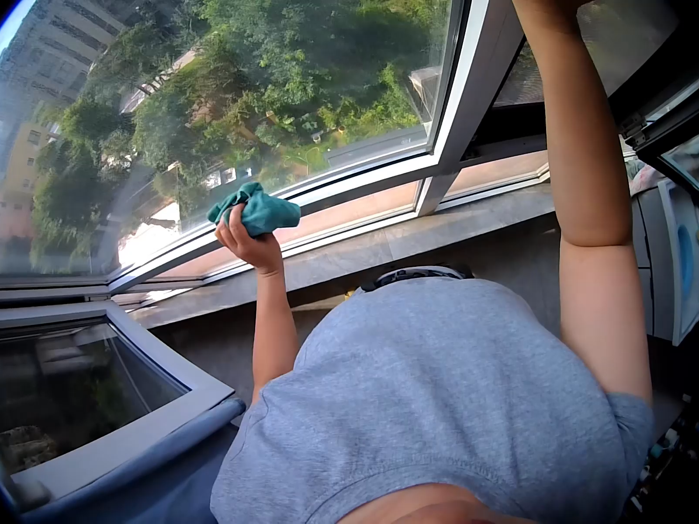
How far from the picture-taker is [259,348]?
0.435m

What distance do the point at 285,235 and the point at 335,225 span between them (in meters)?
0.205

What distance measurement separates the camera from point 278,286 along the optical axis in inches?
18.41

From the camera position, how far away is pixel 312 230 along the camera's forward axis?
3.364ft

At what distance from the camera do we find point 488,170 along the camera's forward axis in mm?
985

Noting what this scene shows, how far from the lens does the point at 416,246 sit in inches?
39.92

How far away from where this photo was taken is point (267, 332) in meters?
0.442

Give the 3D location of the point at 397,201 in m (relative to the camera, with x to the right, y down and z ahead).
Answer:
(0.186, -0.232, 1.007)

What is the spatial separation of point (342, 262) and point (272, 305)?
61.7cm

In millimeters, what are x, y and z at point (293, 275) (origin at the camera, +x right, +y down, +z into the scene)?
(-227, 57, 1084)

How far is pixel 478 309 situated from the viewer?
0.230 meters

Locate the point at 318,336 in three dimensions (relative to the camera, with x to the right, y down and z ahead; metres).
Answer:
(-0.033, 0.079, 0.279)

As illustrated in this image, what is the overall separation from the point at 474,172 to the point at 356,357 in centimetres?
103.3

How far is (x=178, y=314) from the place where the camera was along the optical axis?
1.183 m

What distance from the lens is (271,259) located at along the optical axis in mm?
448
